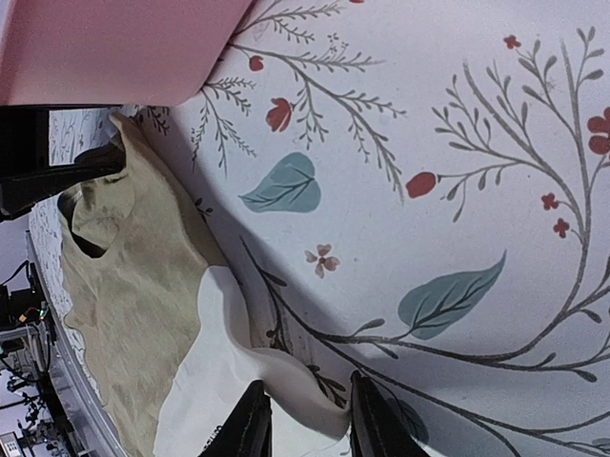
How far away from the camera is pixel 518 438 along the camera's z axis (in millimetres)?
65

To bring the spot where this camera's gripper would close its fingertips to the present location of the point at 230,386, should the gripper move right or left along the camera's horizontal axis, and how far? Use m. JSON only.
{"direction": "left", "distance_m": 0.034}

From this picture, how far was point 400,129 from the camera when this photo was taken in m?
0.080

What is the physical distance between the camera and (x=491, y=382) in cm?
7.1

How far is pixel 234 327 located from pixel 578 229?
110 millimetres

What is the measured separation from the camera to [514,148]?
6.4 cm

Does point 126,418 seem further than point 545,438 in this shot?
Yes

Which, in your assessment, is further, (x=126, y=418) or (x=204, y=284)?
(x=126, y=418)

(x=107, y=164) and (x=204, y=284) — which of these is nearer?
(x=204, y=284)

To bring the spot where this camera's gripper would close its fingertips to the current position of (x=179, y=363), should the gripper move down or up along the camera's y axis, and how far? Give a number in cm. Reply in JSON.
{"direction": "down", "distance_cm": 1.9}

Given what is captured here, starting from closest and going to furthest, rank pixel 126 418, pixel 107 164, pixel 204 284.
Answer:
1. pixel 204 284
2. pixel 107 164
3. pixel 126 418

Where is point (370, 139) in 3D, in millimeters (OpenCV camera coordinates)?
(17, -24, 86)

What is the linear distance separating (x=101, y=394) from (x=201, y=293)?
11.19 inches

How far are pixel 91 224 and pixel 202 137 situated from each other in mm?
140

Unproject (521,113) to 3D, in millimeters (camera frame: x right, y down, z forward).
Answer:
(51, -27, 62)

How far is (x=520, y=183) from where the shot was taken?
6.4 cm

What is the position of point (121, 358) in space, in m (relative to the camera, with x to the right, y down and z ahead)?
(-0.144, 0.102, 0.210)

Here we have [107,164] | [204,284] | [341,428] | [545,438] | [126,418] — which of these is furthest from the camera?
[126,418]

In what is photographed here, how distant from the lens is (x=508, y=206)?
0.219 ft

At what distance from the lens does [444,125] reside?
0.074 metres

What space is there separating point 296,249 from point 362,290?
0.084ft

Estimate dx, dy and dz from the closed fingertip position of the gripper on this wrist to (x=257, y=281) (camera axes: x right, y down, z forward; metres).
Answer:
(-0.019, -0.033, 0.022)

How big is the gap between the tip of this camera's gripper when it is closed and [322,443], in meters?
0.032

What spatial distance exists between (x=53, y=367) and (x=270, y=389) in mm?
806

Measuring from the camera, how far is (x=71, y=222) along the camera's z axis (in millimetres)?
223

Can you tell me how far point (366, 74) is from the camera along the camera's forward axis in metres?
0.084

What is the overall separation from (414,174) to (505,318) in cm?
4.4
